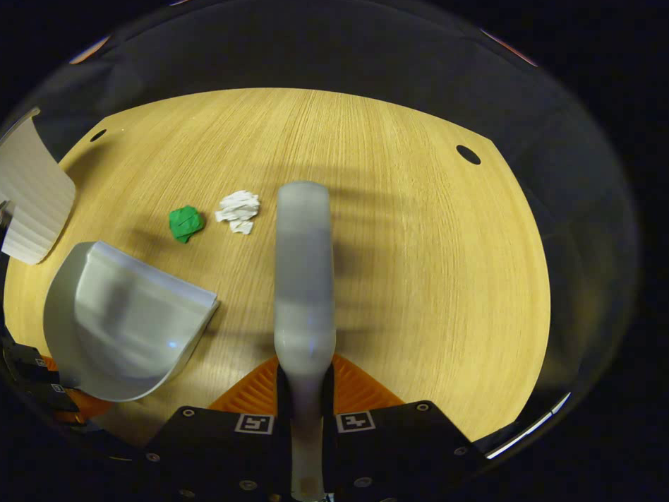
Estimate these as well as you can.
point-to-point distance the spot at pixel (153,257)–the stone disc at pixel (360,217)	no stone disc in view
the dustpan at pixel (123,321) minus the spot at pixel (242,395) depth	0.066 meters
farther from camera (the spot at pixel (298,268) vs the spot at pixel (367,116))	the spot at pixel (367,116)
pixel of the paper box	can't see any paper box
straight-line distance the spot at pixel (185,325) to the wooden desktop at pixel (430,265)	0.255 meters
pixel of the green ball	(185,222)
